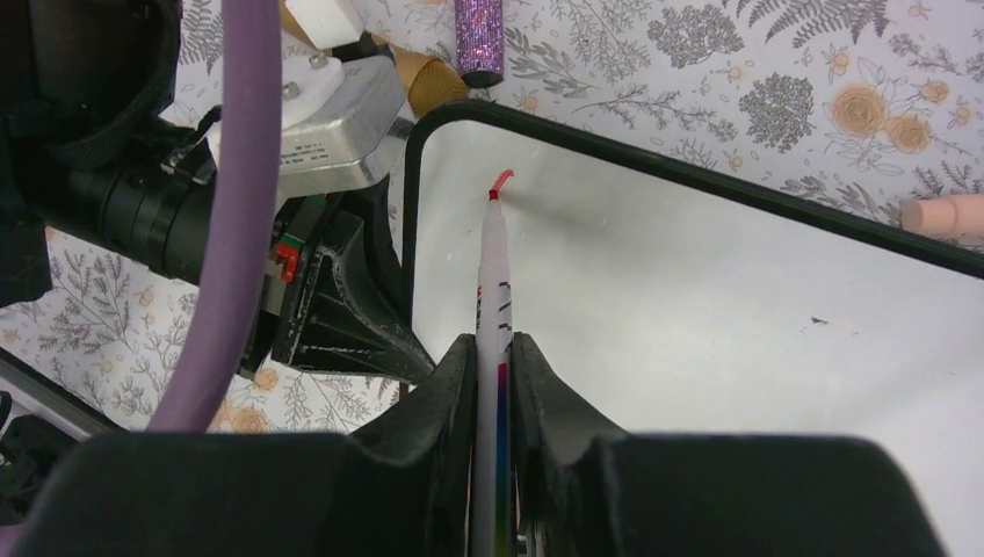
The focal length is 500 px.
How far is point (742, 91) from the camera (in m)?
0.395
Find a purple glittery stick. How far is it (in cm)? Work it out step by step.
Position in the image: (486, 52)
Opposite edges: (457, 44), (503, 44)
Apparent size = 503 − 457 = 46 px
Real size ≈ 3.5 cm
Distance from the camera = focal length × real size ÷ apparent size = 500 × 3.5 ÷ 46 = 38.0 cm
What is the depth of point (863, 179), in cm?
38.2
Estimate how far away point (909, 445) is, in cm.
19.3
